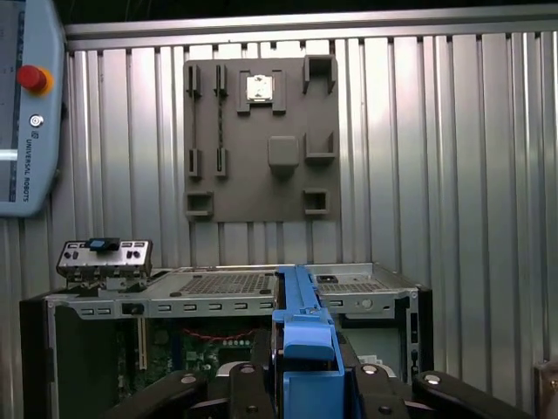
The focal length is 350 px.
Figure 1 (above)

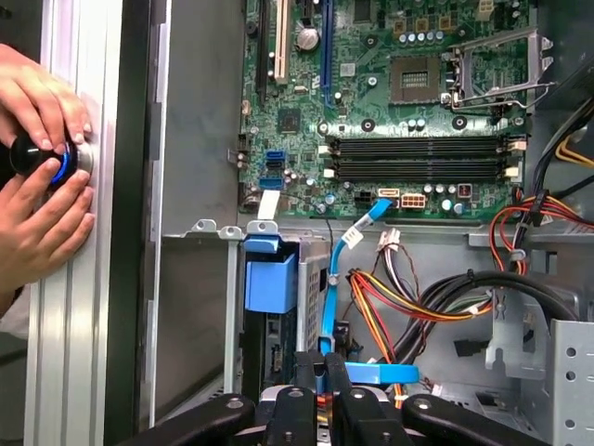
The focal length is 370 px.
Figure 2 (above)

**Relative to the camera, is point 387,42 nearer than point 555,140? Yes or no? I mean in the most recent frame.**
No

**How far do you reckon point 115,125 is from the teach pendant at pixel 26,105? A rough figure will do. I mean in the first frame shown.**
The distance is about 0.10 metres.

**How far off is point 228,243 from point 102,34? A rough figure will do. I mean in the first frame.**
Estimated: 0.33 metres.

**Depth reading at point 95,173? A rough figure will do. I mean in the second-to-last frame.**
That's 0.46 metres.

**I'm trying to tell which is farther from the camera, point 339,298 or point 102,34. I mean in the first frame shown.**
Point 102,34 lies farther out.

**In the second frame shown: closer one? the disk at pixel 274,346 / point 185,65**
Pretty sure it's the disk at pixel 274,346.

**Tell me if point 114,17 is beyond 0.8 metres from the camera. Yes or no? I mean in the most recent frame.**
No

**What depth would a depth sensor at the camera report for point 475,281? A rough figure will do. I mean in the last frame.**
I'd say 0.26 metres.

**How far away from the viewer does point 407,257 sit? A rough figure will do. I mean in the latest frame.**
That's 0.32 metres.

